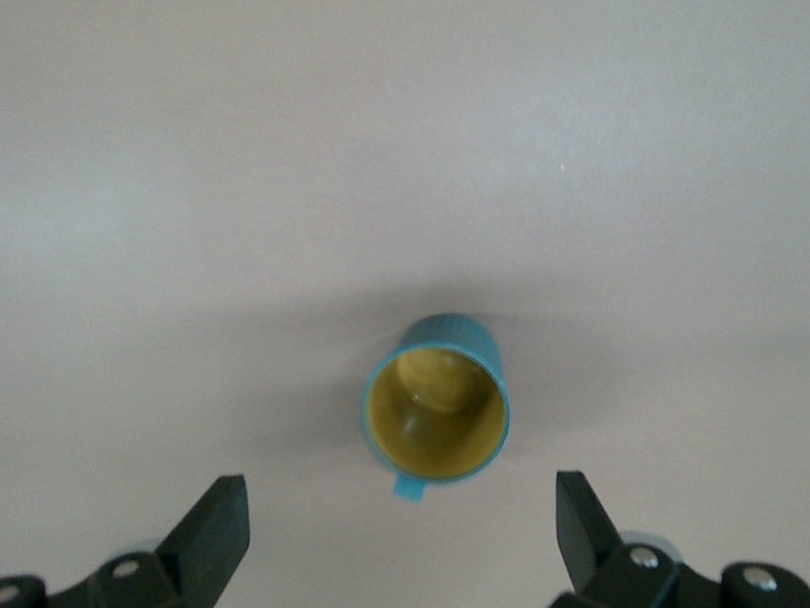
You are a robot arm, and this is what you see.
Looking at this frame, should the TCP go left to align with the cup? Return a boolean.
False
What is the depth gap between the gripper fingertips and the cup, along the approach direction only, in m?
Depth-wise, along the approach, the cup lies in front of the fingers by 0.211 metres.
